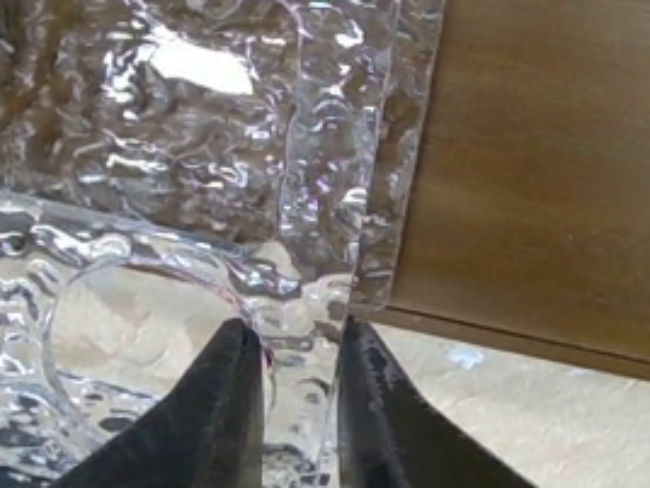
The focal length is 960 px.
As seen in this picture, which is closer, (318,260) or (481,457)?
(481,457)

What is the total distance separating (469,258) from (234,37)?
9.5 cm

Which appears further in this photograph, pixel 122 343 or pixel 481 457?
pixel 122 343

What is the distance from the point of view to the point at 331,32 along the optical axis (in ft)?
0.398

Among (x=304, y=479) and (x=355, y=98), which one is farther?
(x=304, y=479)

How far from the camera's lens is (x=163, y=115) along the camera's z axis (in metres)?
0.145

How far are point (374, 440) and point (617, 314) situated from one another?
13.0 centimetres

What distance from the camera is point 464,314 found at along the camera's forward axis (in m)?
0.220

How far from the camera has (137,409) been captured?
0.506ft

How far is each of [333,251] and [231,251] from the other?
0.015m

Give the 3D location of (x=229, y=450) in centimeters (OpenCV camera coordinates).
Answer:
(-0.9, 2.0, 9.2)

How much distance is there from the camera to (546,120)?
200 millimetres

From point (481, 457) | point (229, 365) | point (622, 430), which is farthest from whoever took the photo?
point (622, 430)

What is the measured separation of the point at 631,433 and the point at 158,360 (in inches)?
5.09

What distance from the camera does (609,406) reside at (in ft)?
0.810

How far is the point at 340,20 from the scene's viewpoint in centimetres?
12.0

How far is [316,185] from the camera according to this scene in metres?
0.131

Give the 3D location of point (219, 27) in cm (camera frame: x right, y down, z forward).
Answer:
(-1.5, -3.2, 13.9)

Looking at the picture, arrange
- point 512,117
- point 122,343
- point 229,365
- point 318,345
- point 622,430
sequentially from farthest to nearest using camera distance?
point 122,343 > point 622,430 > point 512,117 > point 318,345 > point 229,365

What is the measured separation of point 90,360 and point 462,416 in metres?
0.106

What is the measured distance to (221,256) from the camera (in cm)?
13.9

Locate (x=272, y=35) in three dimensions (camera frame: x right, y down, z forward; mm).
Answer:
(-7, -30, 135)
